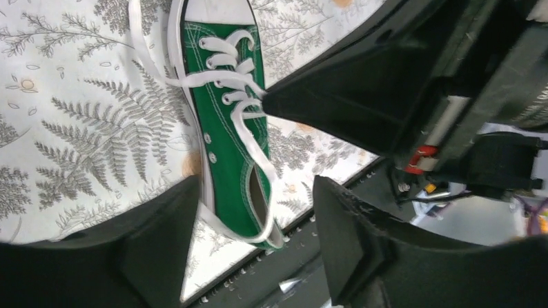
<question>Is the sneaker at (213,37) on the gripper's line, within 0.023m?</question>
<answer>no</answer>
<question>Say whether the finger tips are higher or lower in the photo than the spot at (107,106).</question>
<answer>Lower.</answer>
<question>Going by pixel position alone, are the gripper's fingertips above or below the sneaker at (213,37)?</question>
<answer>Below.</answer>
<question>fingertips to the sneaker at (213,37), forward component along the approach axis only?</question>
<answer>0.152m.</answer>
